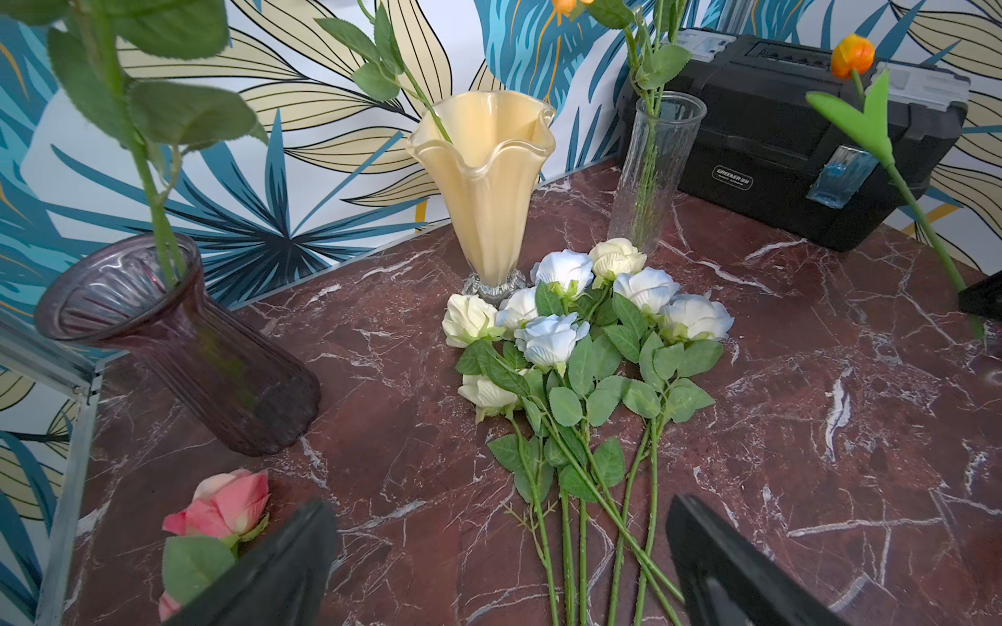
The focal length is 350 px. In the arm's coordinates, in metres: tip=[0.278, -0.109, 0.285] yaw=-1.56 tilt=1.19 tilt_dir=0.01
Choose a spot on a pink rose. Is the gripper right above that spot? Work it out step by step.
Pink rose: pixel (228, 506)
Going straight down, the gripper lands at: (507, 599)
Offset right in the image ≈ -0.246 m
Offset up in the image ≈ 0.061 m
Image right, in the arm's axes = (cos(yaw), sin(yaw)) = (cos(-1.56), sin(-1.56)) = (0.011, -1.000)
Image up, in the arm's axes = (-sin(yaw), cos(yaw)) = (1.000, 0.011)
Move = offset right × image right + offset up × image up = -0.246 × (0.011, -1.000) + 0.061 × (1.000, 0.011) = (0.058, 0.247) m
Goal = tip + move = (0.278, -0.109) + (0.058, 0.247) = (0.336, 0.138) m
Length of the move = √(0.058² + 0.247²) = 0.254 m
Lined up (within 0.02 m)? 0.254 ≥ 0.02, so no
